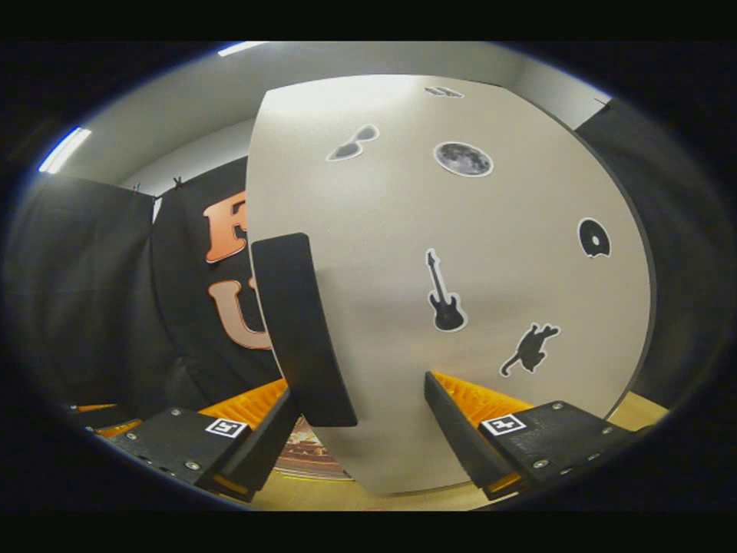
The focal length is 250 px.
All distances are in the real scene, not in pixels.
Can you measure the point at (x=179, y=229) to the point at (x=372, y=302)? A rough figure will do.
Approx. 1055 mm.
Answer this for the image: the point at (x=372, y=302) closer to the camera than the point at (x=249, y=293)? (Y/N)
Y.
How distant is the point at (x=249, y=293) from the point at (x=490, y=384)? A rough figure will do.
Approx. 799 mm.
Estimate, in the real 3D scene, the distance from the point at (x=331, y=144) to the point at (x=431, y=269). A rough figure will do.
Approx. 134 mm.
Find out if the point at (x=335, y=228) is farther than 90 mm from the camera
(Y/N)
Y.
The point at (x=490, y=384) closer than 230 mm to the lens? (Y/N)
Y.
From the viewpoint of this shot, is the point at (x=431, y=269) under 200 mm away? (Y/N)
Y.
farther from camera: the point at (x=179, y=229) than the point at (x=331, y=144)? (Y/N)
Y.
